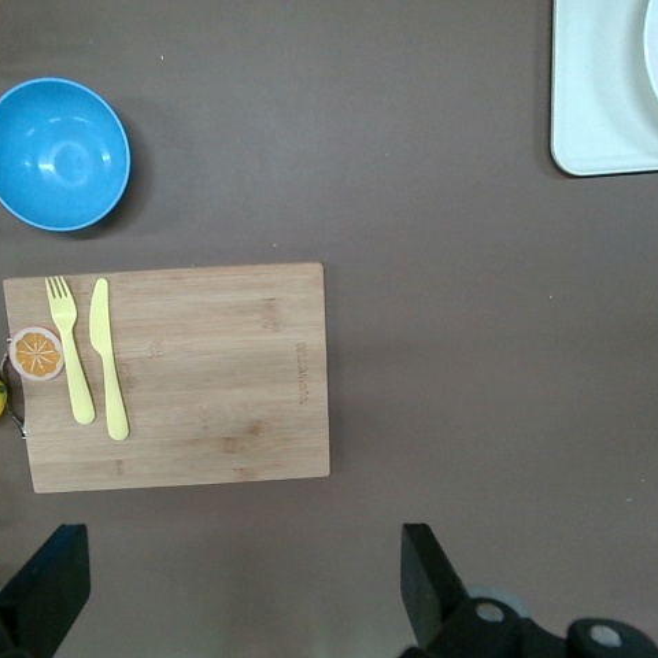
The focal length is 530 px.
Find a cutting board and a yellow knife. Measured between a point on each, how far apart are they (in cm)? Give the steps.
Cutting board: at (222, 348), depth ≈ 56.6 cm
Yellow knife: at (100, 318), depth ≈ 55.3 cm
Offset in the image plane ≈ 13.0 cm
Depth offset = 56.6 - 55.3 = 1.3 cm
Straight-line distance = √(offset in the image plane² + depth offset²) = √(13.0² + 1.3²) = 13.1 cm
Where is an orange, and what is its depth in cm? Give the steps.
Pixel: (36, 348)
Opposite edges: (36, 326), (36, 380)
Size in the image = 380 - 326 = 54 px
Actual size ≈ 5.7 cm
Depth = focal length × actual size / size in the image = 530 × 5.7 / 54 = 55.9 cm
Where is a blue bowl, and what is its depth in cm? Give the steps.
Pixel: (54, 144)
Opposite edges: (4, 205), (106, 102)
Size in the image = √((106 - 4)² + (205 - 102)²) = 145 px
Actual size ≈ 13.7 cm
Depth = focal length × actual size / size in the image = 530 × 13.7 / 145 = 50.1 cm
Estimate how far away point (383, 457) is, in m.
0.61
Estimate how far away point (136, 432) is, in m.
0.58
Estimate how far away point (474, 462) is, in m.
0.61
